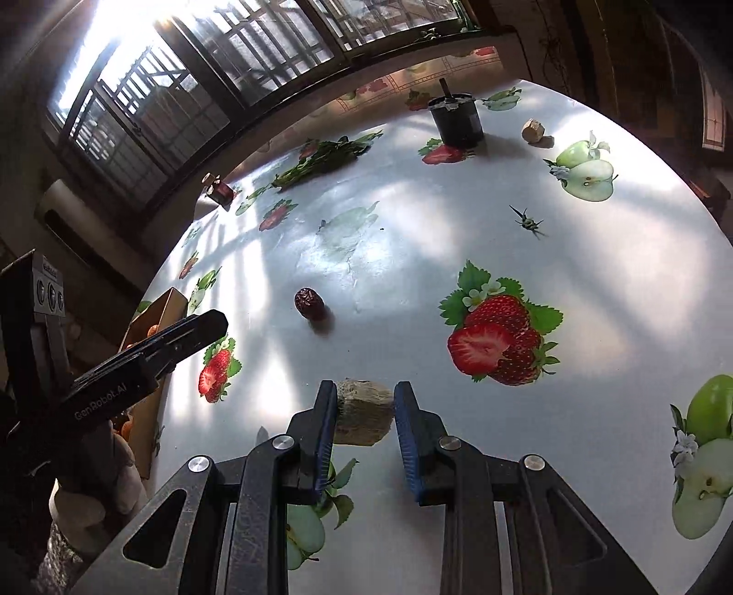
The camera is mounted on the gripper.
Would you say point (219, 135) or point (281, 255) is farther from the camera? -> point (219, 135)
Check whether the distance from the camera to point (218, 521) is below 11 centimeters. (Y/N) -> Y
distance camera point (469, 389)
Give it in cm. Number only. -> 14.5
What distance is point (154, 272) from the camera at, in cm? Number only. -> 171.3
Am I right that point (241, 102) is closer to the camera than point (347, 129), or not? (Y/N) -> N
